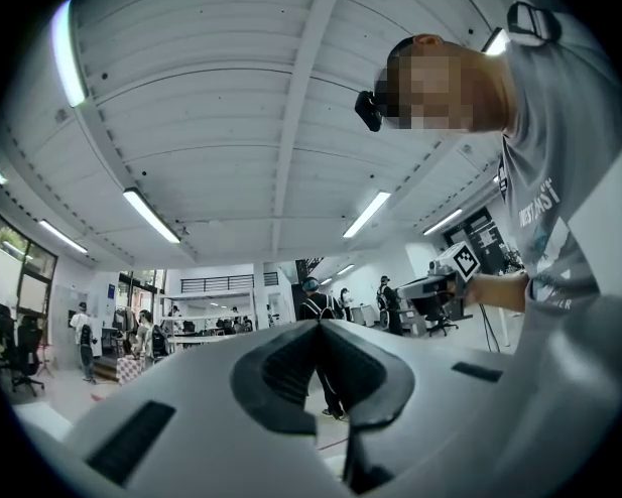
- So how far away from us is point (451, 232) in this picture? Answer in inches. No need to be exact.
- 156in.
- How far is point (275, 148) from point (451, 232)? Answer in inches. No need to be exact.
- 223in.
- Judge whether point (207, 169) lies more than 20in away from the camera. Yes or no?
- Yes.
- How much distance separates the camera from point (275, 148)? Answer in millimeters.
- 1403mm.
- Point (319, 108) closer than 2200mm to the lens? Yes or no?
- Yes.
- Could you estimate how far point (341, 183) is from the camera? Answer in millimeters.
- 2048mm.
